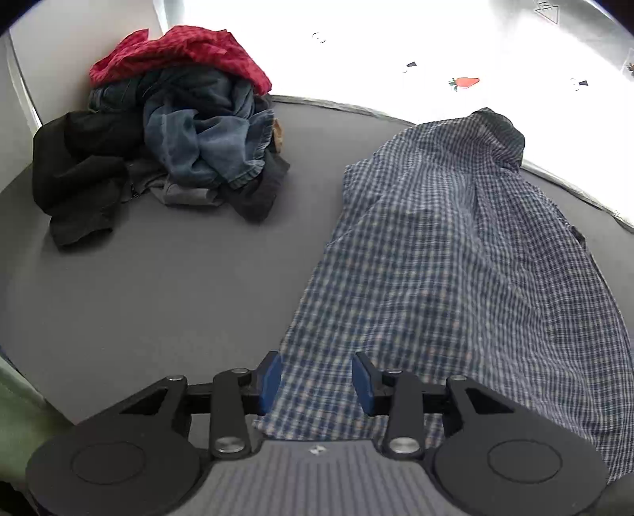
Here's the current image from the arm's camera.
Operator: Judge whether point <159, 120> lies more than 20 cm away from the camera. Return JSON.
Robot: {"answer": true}
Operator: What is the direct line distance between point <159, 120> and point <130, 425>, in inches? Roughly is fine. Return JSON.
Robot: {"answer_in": 16}
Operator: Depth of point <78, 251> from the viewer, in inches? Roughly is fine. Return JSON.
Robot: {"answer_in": 14}
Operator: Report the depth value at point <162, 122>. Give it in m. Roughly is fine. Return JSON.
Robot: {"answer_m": 0.32}
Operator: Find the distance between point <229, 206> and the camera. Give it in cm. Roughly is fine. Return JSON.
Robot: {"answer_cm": 40}
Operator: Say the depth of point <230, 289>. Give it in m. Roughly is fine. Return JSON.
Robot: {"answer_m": 0.33}
